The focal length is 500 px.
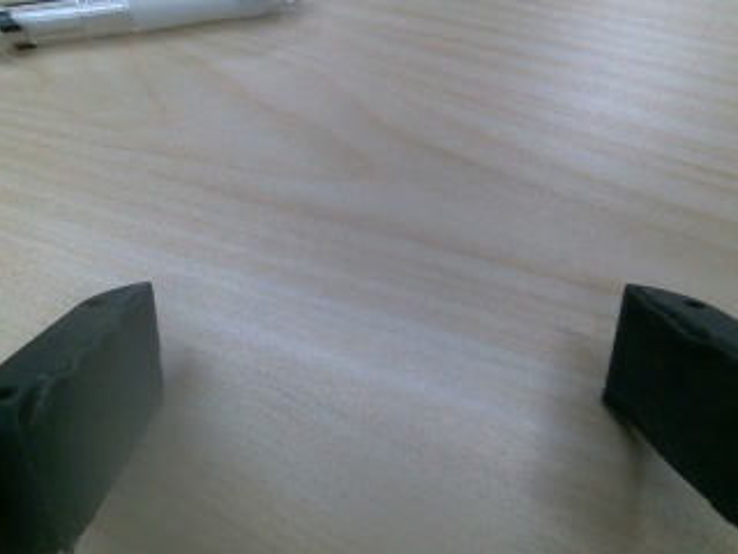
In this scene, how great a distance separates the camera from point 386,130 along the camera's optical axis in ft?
0.43

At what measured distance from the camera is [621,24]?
15.5 cm

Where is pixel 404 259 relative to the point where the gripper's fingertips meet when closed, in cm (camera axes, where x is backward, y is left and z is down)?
(-0.1, -0.6, -1.0)

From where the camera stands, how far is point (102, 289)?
106 millimetres

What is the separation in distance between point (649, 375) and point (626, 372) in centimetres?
1.0

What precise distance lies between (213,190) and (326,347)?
4.9cm

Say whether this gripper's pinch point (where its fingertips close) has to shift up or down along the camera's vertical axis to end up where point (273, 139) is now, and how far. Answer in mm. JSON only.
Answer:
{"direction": "up", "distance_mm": 42}

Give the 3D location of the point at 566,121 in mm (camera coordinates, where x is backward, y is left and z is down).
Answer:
(-136, -52, -41)

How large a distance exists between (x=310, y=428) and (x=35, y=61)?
13.1 cm

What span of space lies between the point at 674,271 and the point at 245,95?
0.376ft

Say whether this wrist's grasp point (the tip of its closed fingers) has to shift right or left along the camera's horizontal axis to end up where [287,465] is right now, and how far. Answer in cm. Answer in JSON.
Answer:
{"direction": "left", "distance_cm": 1.8}

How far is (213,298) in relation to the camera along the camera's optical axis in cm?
10.7

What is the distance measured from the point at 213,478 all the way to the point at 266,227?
0.181 feet

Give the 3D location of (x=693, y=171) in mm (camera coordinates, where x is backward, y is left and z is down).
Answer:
(-130, -81, -26)

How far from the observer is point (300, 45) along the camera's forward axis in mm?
145

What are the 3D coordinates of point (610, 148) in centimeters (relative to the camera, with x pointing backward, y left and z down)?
(-13.2, -6.2, -3.3)

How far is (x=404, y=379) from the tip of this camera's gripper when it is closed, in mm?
19

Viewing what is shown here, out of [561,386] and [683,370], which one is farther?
[561,386]

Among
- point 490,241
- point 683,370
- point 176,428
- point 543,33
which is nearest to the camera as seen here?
point 683,370

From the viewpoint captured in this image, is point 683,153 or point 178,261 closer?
point 178,261

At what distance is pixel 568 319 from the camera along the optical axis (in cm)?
11.0

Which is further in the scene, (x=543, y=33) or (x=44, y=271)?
(x=543, y=33)

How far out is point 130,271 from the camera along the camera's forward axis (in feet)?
0.36

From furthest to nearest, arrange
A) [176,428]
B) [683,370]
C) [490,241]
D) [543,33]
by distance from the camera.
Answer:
1. [543,33]
2. [490,241]
3. [176,428]
4. [683,370]

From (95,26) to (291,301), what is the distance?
0.10 metres

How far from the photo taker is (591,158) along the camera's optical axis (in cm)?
13.0

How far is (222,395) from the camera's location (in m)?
0.10
